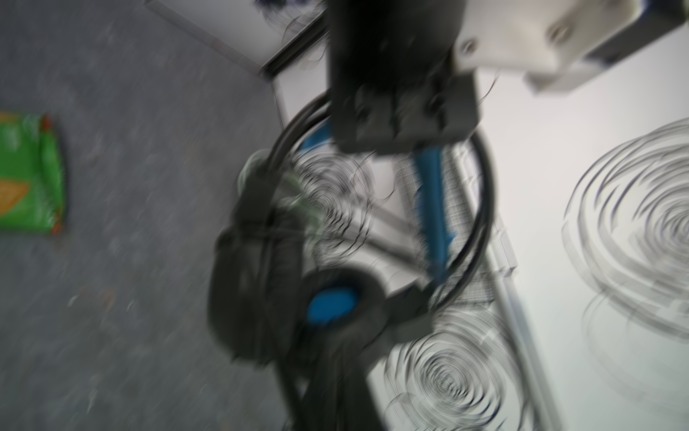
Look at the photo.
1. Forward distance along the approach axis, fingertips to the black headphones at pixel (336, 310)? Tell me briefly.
Close to 0.084 m.
